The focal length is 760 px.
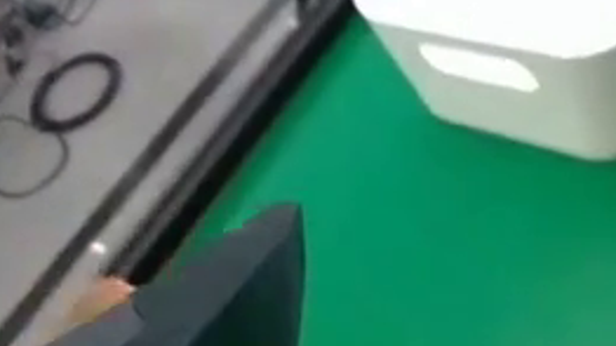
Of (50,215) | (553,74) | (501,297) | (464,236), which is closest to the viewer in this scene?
(553,74)

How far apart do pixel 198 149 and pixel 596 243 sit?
22.6cm

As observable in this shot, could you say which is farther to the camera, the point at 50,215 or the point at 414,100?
the point at 50,215

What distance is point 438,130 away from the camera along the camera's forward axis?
0.395 metres

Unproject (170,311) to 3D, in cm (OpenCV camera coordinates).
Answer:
(-1.3, 1.3, 7.6)

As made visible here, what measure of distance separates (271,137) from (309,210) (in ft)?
0.210

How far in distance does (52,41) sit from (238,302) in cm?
250.2

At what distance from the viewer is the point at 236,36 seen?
2024 mm

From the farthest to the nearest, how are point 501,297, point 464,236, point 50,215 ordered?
point 50,215 → point 464,236 → point 501,297

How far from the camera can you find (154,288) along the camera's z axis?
0.082m

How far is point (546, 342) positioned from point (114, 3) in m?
2.286

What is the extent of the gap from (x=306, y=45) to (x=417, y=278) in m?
0.177

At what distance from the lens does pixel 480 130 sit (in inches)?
15.04

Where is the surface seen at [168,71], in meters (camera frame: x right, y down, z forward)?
(-0.365, -0.271, 2.059)

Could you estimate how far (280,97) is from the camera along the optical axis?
455 millimetres

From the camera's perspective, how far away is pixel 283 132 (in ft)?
1.466

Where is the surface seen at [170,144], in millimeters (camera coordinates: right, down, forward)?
(-324, -71, 1878)

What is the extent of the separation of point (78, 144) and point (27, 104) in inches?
12.77

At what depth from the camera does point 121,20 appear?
7.620ft

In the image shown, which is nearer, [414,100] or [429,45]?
[429,45]

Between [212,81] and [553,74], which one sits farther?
[212,81]

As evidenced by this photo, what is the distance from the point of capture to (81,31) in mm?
2384

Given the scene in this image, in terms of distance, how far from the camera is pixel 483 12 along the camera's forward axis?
405mm
